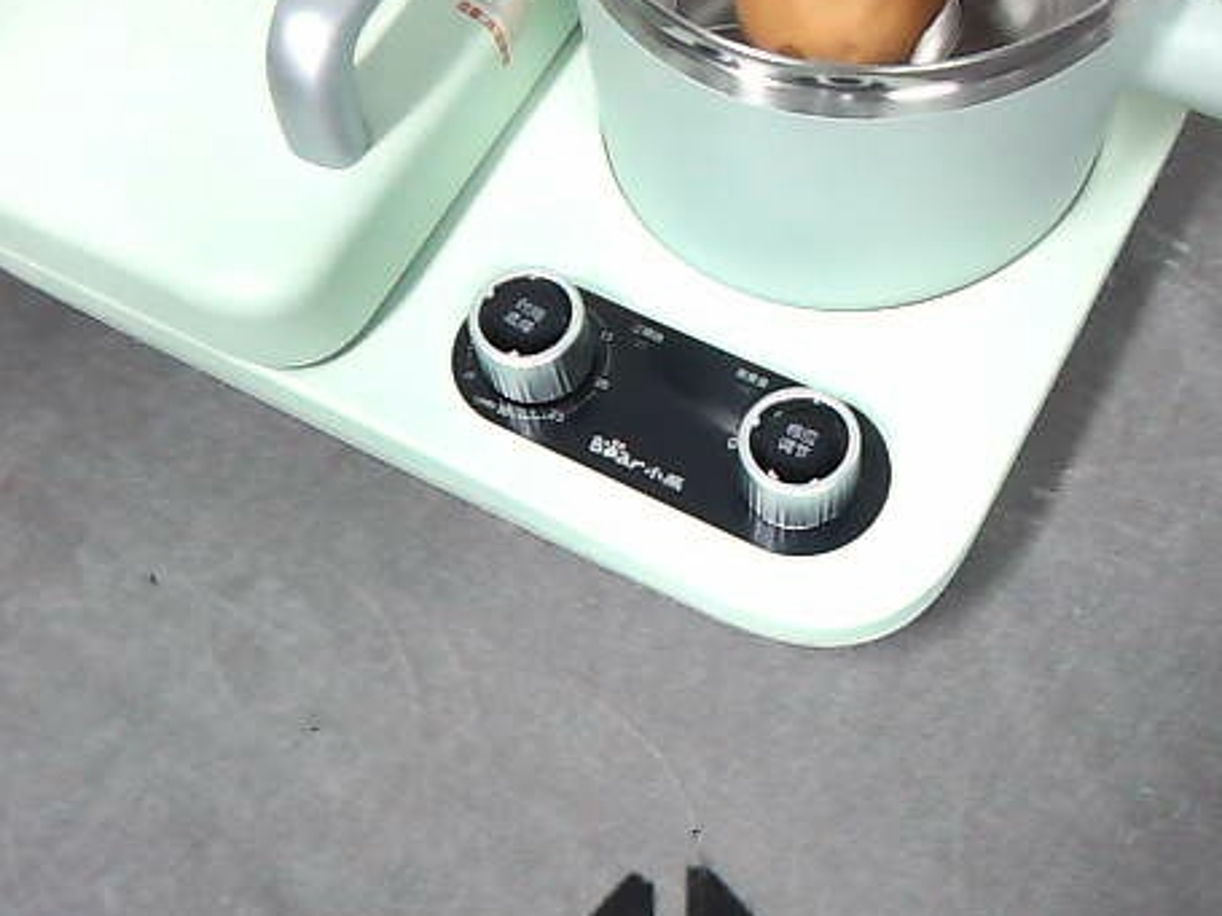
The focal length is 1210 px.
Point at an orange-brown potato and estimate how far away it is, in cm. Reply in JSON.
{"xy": [876, 30], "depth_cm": 33.5}
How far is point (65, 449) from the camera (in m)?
0.426
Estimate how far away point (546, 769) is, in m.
0.373
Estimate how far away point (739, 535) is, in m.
0.333
